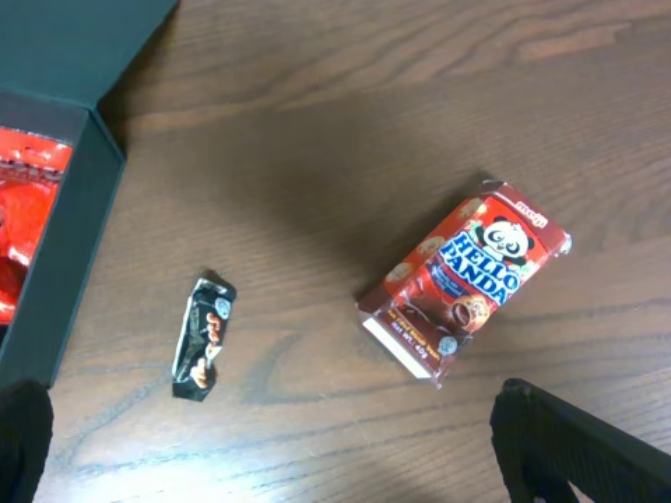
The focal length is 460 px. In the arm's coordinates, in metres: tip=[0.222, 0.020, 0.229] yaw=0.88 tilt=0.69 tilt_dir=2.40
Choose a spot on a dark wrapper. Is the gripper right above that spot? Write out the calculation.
Dark wrapper: pixel (210, 302)
Where the gripper would land: (255, 385)
Gap right in the picture ≈ -0.033 m
Gap up in the picture ≈ 0.056 m
Picture right, in the arm's axes = (cos(yaw), sin(yaw)) = (cos(0.88), sin(0.88)) = (0.637, 0.771)
Picture up, in the arm's axes = (-sin(yaw), cos(yaw)) = (-0.771, 0.637)
Move = gap right × picture right + gap up × picture up = -0.033 × (0.637, 0.771) + 0.056 × (-0.771, 0.637) = (-0.064, 0.010) m
Target = tip + move = (0.222, 0.020) + (-0.064, 0.010) = (0.158, 0.030) m
Length of the move = √((-0.064)² + 0.010²) = 0.065 m
Lined up (within 0.02 m)? 0.065 ≥ 0.02, so no
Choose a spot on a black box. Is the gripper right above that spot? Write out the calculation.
Black box: pixel (11, 63)
Where the gripper would land: (255, 385)
Gap right in the picture ≈ -0.163 m
Gap up in the picture ≈ 0.200 m
Picture right, in the arm's axes = (cos(yaw), sin(yaw)) = (cos(0.88), sin(0.88)) = (0.637, 0.771)
Picture up, in the arm's axes = (-sin(yaw), cos(yaw)) = (-0.771, 0.637)
Move = gap right × picture right + gap up × picture up = -0.163 × (0.637, 0.771) + 0.200 × (-0.771, 0.637) = (-0.258, 0.002) m
Target = tip + move = (0.222, 0.020) + (-0.258, 0.002) = (-0.036, 0.022) m
Length of the move = √((-0.258)² + 0.002²) = 0.258 m
Lined up (within 0.02 m)? 0.258 ≥ 0.02, so no
